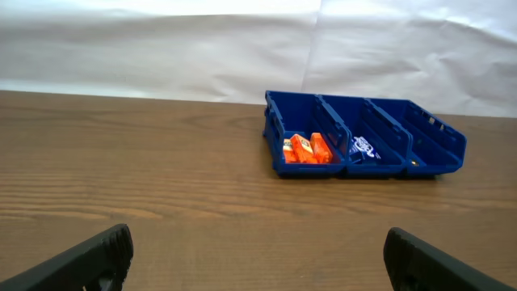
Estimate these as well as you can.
**Question:** What forward distance along the tool axis separates the fingertips from the blue packet? Round it.
**Answer:** 31 cm

**Question:** Quick one: is the blue packet leftward of the tool tip?
**Answer:** No

